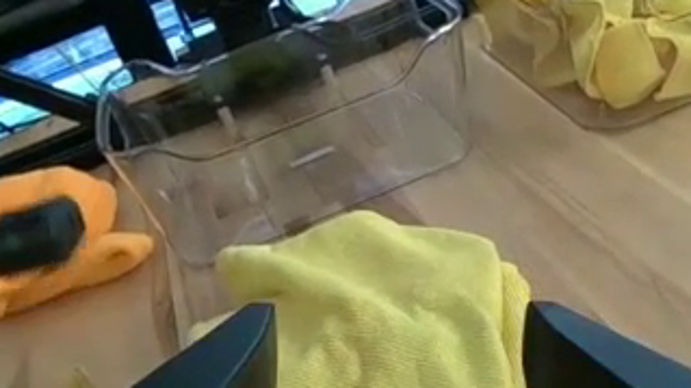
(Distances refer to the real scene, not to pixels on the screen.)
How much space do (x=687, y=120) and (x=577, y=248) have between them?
0.475ft

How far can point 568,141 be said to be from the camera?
19.67 inches

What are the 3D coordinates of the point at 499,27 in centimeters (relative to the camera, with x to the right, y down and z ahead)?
(12.9, -14.0, 59.3)

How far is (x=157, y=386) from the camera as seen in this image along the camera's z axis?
7.5 cm

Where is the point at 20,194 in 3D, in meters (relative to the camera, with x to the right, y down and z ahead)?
(-0.246, 0.000, 0.533)

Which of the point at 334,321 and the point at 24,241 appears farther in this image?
the point at 334,321

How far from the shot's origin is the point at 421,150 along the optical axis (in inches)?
20.27

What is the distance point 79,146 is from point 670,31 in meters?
0.553

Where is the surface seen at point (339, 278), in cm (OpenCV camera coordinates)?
(-0.3, 4.3, 35.5)

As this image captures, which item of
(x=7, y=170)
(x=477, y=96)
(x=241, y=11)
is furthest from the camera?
(x=7, y=170)

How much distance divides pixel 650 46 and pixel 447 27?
13.6 centimetres

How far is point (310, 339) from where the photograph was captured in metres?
0.328

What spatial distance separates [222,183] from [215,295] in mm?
86

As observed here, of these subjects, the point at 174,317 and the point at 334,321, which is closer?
the point at 334,321

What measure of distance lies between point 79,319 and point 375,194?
229mm

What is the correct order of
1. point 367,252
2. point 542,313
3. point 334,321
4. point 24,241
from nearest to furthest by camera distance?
point 542,313, point 24,241, point 334,321, point 367,252

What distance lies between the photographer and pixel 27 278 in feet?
1.660

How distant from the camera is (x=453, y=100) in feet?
1.650

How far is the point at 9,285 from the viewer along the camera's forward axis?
503 millimetres

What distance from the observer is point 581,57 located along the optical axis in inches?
19.35

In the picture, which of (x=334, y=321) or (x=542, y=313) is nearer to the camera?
(x=542, y=313)

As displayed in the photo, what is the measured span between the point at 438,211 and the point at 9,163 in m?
0.479

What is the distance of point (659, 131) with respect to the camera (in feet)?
1.568
